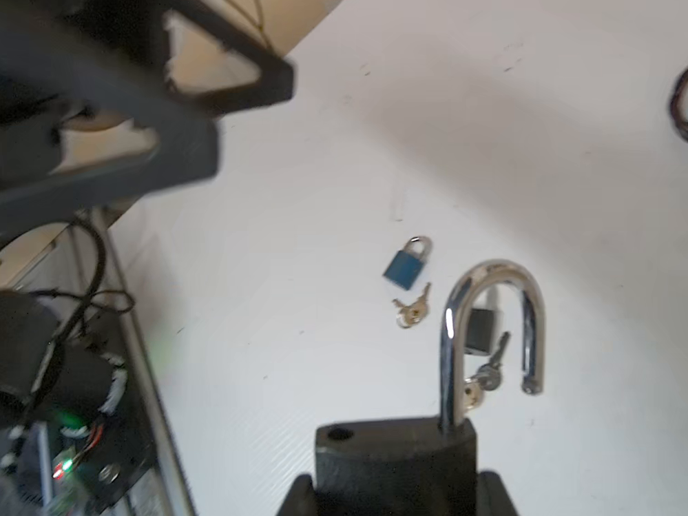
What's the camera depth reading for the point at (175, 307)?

49.8 centimetres

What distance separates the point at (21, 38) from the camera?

10.7 centimetres

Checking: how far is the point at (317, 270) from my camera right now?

42.1 centimetres

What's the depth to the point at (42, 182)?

12.5 centimetres

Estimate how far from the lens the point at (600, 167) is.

32.3 centimetres

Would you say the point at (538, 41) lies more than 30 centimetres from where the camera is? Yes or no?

yes

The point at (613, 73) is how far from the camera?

35.4 centimetres

